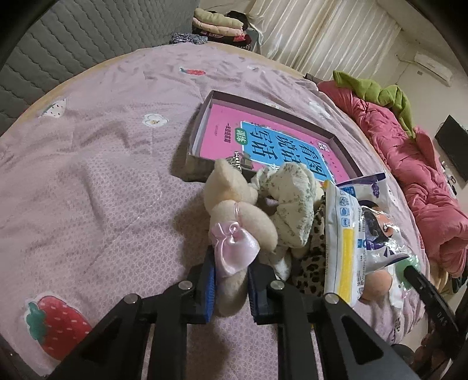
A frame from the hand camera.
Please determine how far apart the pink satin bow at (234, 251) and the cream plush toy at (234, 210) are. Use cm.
2.7 cm

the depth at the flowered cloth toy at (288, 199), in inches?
4.6 in

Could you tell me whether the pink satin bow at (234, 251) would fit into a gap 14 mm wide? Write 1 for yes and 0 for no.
0

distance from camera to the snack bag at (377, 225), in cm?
14.6 cm

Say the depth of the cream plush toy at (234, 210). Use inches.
4.4 in

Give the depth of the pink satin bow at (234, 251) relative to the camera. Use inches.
3.8 in

